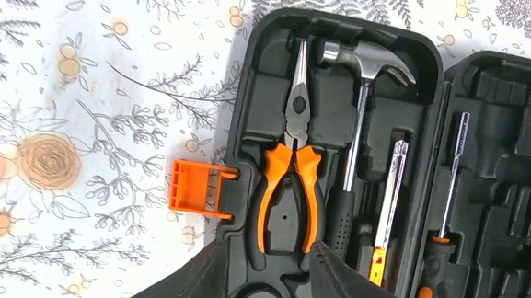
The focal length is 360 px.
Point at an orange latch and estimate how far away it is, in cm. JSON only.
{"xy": [192, 184], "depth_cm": 26.0}
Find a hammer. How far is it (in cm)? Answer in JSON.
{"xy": [363, 59], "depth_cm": 24.7}
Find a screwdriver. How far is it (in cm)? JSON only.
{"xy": [433, 294], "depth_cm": 28.6}
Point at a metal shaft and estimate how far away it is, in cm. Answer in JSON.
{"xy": [464, 121], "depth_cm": 27.6}
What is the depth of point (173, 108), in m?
0.252
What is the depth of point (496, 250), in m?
0.306
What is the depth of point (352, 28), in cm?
23.2
